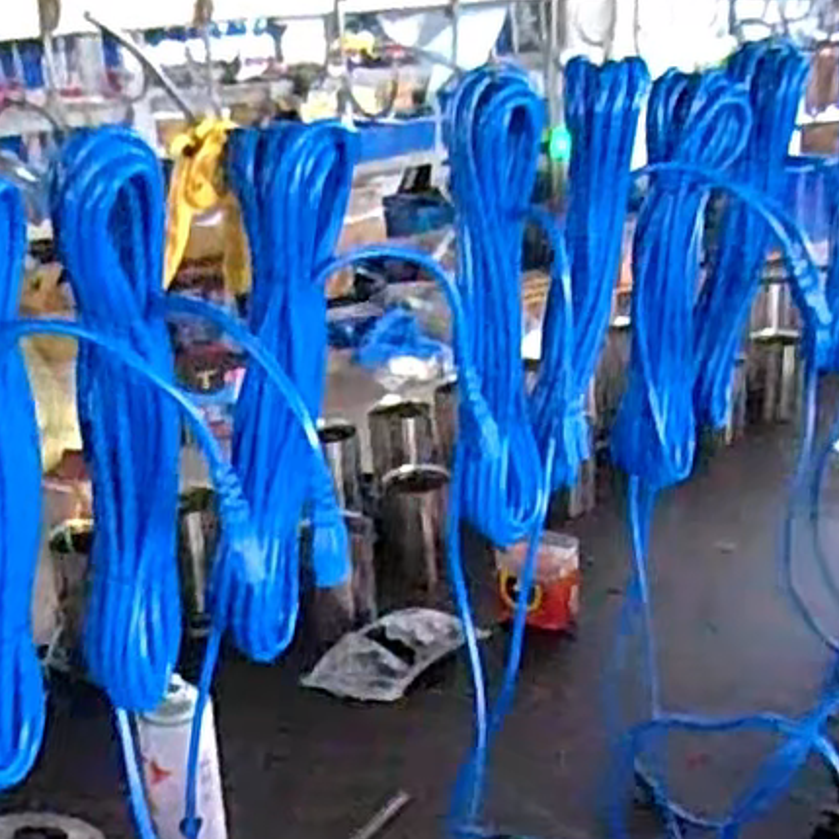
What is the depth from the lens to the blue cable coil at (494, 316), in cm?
89.7
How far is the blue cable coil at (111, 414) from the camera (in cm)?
69.5
